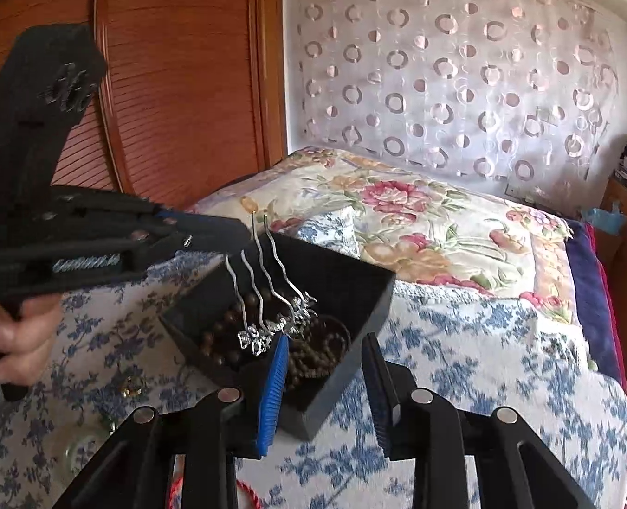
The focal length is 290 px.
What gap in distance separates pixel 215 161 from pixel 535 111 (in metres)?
1.85

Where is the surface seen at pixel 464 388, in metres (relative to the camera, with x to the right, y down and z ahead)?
(0.115, 0.101, 0.178)

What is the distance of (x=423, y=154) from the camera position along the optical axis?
1.81 meters

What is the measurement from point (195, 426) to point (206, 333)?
174mm

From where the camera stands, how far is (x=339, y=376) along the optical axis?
156 mm

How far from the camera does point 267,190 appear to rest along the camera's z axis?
1.02 m

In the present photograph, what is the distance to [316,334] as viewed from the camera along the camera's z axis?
0.22 metres

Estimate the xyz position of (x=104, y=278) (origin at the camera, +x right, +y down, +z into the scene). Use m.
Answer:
(-0.067, 0.007, 0.074)

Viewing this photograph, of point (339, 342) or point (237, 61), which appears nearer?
point (339, 342)

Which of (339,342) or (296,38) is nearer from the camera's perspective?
(339,342)

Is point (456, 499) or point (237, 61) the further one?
point (237, 61)

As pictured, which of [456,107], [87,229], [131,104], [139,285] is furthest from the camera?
[456,107]

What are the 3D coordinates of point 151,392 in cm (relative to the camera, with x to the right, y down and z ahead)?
(-13.4, 11.0, 18.7)

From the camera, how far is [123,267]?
8.2 centimetres

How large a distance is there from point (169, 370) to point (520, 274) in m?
0.87

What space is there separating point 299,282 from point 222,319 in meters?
0.08

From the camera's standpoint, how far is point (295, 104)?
208.6 cm

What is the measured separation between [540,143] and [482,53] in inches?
26.67

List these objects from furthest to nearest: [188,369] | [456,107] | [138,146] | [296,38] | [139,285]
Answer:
[296,38], [456,107], [138,146], [139,285], [188,369]

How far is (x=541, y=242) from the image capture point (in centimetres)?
81.1

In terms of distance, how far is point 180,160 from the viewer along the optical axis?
949 mm

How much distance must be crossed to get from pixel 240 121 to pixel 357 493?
1.31m

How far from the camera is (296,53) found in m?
1.82
